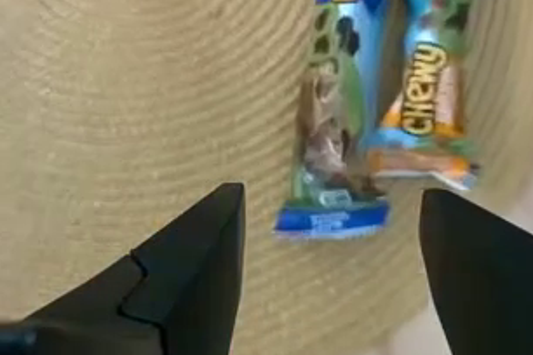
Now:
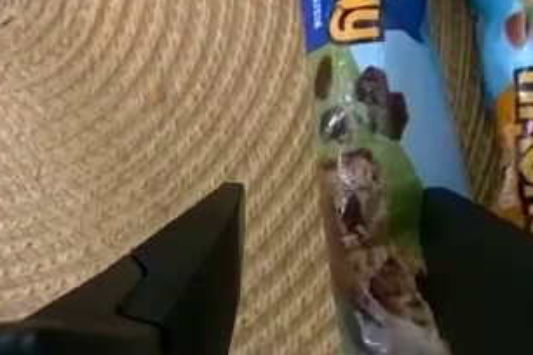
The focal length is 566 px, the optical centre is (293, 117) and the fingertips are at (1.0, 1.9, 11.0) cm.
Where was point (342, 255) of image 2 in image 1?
[308, 109]
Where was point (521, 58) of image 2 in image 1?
[422, 36]
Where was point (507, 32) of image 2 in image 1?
[419, 21]
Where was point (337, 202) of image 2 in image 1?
[313, 81]
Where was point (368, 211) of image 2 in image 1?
[327, 88]
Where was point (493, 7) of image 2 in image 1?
[419, 13]
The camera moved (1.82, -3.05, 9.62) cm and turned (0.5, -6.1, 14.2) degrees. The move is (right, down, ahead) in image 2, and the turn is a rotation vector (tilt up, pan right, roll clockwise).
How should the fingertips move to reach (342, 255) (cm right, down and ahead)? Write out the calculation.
Same point in image 1: (308, 109)
Lens distortion: small
Without the rotation = (308, 109) rotated by (-0.5, 6.1, -14.2) degrees = (366, 103)
Parallax in y = 103 - 255 = -152 px
Pixels from centre = 103 - 117 = -14 px
Depth = (focal length * move down - pixels from centre * move ahead) / parallax = (566 * (-3.05) - (-14) * 9.62) / (-152) = (-1726.3 - (-134.68)) / (-152) = -1591.62 / (-152) = 10.5 cm
Right of the camera = (x - centre x) * depth / focal length = (342 - 293) * 10.5 / 566 = 0.9 cm
Down from the camera = (y - centre y) * depth / focal length = (255 - 117) * 10.5 / 566 = 2.6 cm
Offset = (right, down, depth) - fingertips = (0.9, 2.6, 10.5) - (1.0, 1.9, 11.0) = (-0.1, 0.7, -0.5) cm
Between the fingers? yes
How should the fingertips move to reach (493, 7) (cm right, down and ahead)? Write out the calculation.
Same point in image 1: (419, 13)
Lens distortion: small
Without the rotation = (419, 13) rotated by (-0.5, 6.1, -14.2) degrees = (453, -21)
Parallax in x = 453 - 493 = -40 px
Pixels from centre = 453 - 293 = 160 px
Depth = (focal length * move right - pixels from centre * move ahead) / parallax = (566 * 1.82 - 160 * 9.62) / (-40) = (1030.12 - 1539.2) / (-40) = -509.08 / (-40) = 12.7 cm
Right of the camera = (x - centre x) * depth / focal length = (493 - 293) * 12.7 / 566 = 4.5 cm
Down from the camera = (y - centre y) * depth / focal length = (7 - 117) * 12.7 / 566 = -2.5 cm
Offset = (right, down, depth) - fingertips = (4.5, -2.5, 12.7) - (1.0, 1.9, 11.0) = (3.5, -4.4, 1.7) cm
Between the fingers? no
